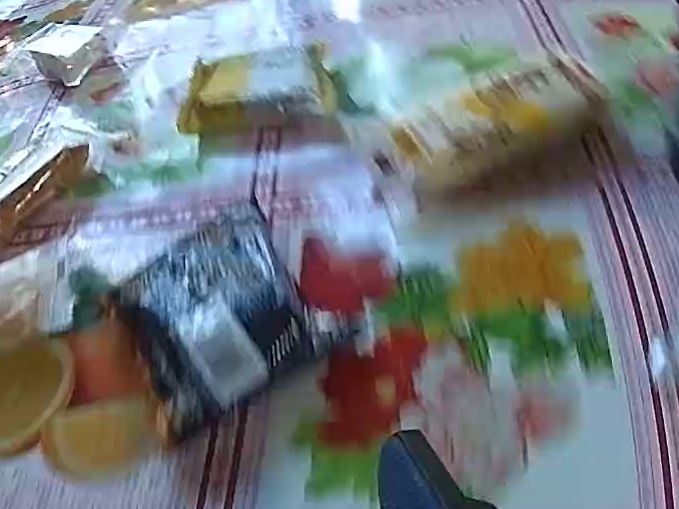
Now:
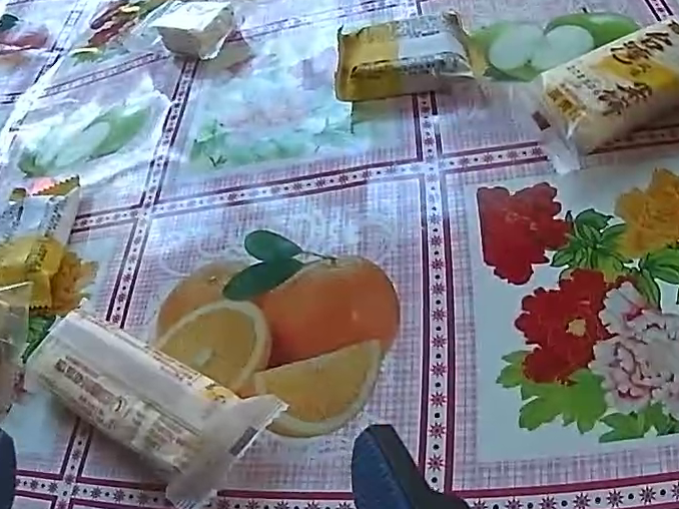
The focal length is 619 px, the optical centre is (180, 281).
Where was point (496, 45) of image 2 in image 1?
[359, 79]
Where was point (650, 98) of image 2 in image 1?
[510, 141]
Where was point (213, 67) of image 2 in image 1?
[79, 94]
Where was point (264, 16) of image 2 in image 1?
[137, 42]
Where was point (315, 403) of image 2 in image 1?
[104, 449]
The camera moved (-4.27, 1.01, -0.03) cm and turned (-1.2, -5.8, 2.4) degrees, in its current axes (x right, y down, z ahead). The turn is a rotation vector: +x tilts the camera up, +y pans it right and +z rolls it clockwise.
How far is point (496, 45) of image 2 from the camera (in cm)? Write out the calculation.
Match in image 1: (359, 79)
Lens distortion: too large to triangulate
Depth by eye ≈ 22.6 cm
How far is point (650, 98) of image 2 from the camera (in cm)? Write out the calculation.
Match in image 1: (510, 141)
Lens distortion: too large to triangulate
Depth by eye ≈ 15.9 cm
